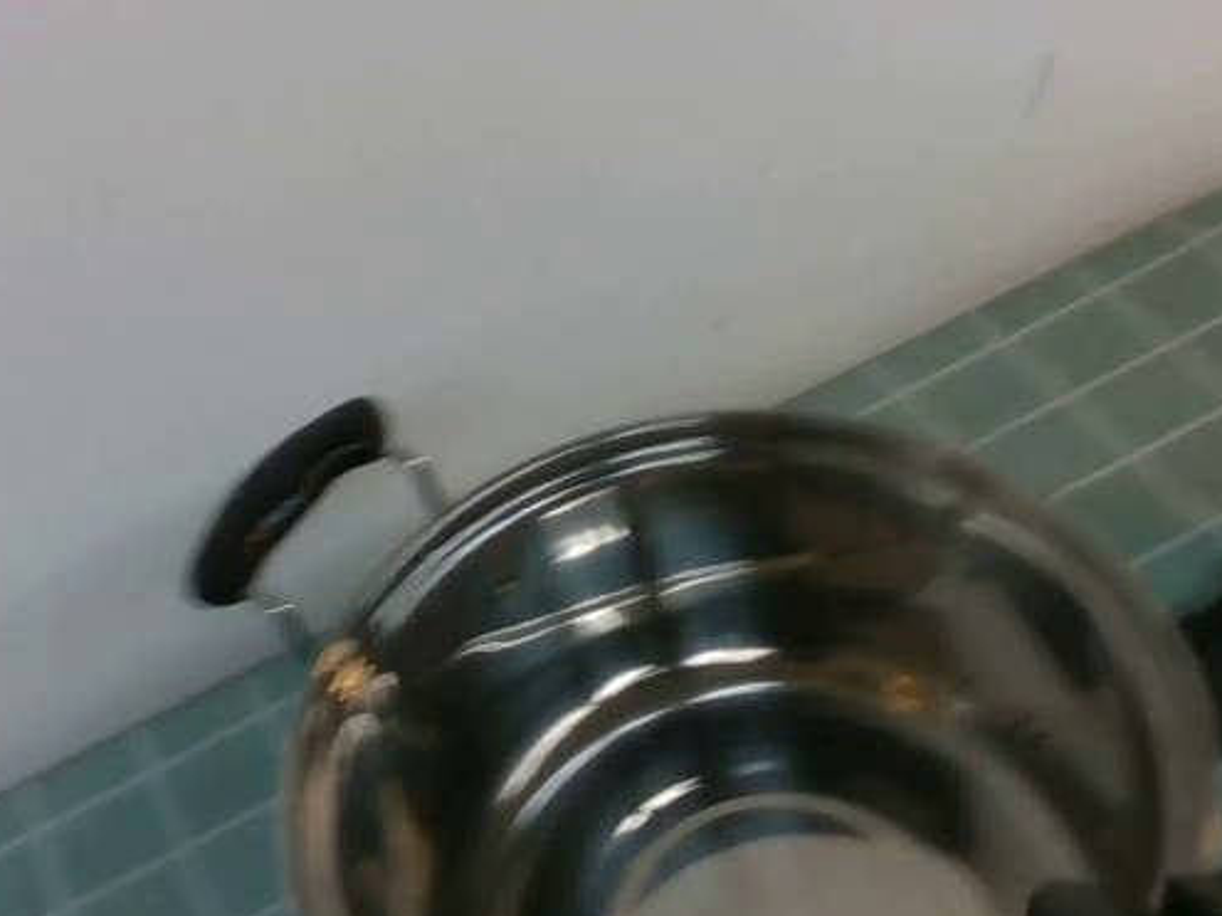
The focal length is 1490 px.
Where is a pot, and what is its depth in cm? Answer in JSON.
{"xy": [699, 754], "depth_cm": 52.8}
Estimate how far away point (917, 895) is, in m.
0.494
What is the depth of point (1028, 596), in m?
0.437
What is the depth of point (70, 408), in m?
0.505
